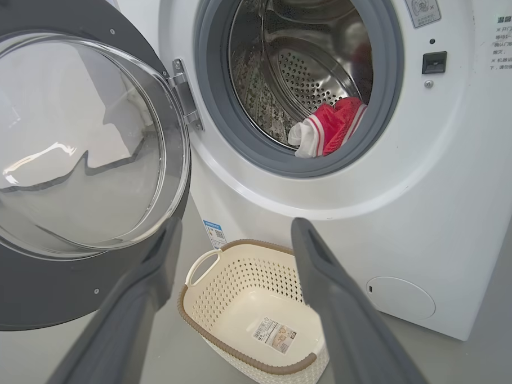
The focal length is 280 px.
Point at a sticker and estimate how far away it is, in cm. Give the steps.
Position in the image: (274, 334)
Opposite edges: (259, 325), (291, 343)
Apparent span = sqrt((291 - 259)^2 + (343 - 325)^2) = 37 px
True span: about 7.0 cm
Distance from the camera = focal length * true span / apparent span = 280 * 7.0 / 37 = 53.0 cm
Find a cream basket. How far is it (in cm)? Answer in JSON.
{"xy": [241, 306], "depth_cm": 61.1}
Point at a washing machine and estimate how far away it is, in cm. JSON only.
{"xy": [63, 110], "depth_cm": 34.3}
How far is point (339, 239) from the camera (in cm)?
45.7
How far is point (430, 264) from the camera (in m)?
0.375
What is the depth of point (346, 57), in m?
0.587
